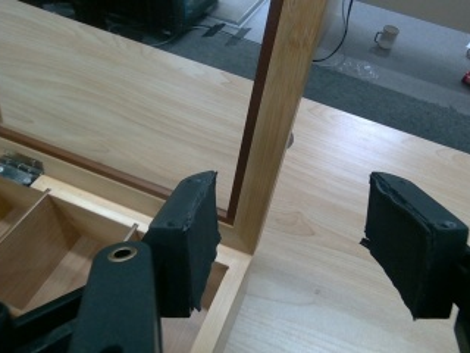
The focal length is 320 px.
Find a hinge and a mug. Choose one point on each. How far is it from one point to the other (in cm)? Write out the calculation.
Hinge: pixel (15, 166), depth ≈ 23.1 cm
Mug: pixel (387, 36), depth ≈ 174.5 cm
Difference across the image ≈ 113.7 cm
Depth difference = 174.5 − 23.1 = 151.4 cm
Straight-line distance = √(difference across the image² + depth difference²) = √(113.7² + 151.4²) = 189.3 cm
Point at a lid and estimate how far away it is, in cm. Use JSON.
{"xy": [131, 118], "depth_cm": 37.0}
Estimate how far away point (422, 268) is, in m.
0.07
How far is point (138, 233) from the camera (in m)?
0.21
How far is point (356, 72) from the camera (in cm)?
161.0
